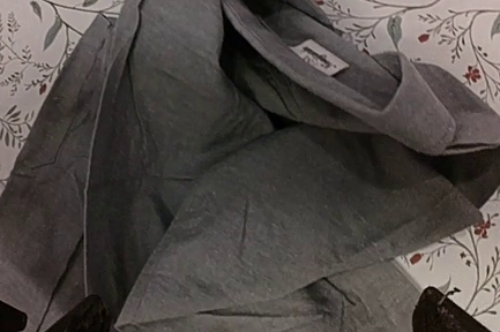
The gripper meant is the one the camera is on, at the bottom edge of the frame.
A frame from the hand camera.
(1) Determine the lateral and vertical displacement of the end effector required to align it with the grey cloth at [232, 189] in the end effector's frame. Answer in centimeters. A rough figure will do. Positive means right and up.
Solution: [-1, -5]
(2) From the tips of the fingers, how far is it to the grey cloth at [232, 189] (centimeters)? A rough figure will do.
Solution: 13
